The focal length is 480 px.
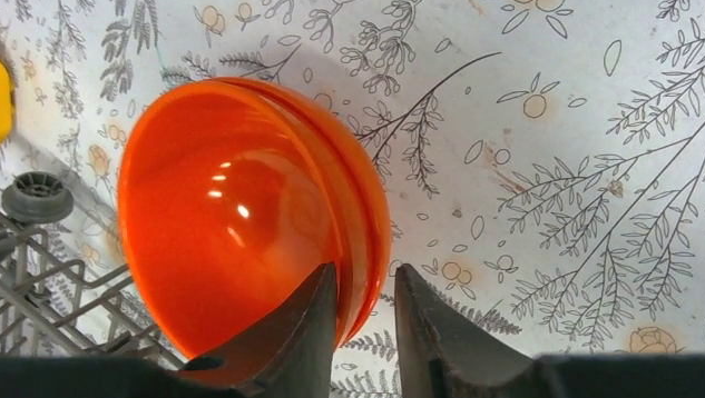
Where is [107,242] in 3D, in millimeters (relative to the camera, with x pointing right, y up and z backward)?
(-159, -29, -316)

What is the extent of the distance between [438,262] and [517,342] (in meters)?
0.049

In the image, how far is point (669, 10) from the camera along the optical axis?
150 mm

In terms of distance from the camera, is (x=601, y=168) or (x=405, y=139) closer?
(x=601, y=168)

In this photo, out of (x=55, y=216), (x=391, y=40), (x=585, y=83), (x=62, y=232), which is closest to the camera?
(x=585, y=83)

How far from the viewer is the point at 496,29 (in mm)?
175

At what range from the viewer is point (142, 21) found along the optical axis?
0.248 metres

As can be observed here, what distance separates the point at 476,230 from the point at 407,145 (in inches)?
1.82

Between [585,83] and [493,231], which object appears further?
[493,231]

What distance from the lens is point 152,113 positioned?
0.165 meters

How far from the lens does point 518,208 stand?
190mm

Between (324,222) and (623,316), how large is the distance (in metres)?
0.124

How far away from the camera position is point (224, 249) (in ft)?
0.684

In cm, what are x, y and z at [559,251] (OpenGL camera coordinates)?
(8.2, -2.1, -18.8)

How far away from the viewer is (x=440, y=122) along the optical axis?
19.4 centimetres

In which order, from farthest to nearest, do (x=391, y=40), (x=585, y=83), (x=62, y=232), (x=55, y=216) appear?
(x=62, y=232), (x=55, y=216), (x=391, y=40), (x=585, y=83)

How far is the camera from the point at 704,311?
0.170m

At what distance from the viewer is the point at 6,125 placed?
31.2 centimetres

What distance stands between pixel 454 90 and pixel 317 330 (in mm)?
126

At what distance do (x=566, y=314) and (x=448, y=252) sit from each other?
0.054 meters

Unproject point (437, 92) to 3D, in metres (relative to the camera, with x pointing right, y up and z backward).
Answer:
(0.034, 0.042, -0.191)

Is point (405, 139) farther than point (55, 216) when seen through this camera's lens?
No

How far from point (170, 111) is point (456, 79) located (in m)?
0.105
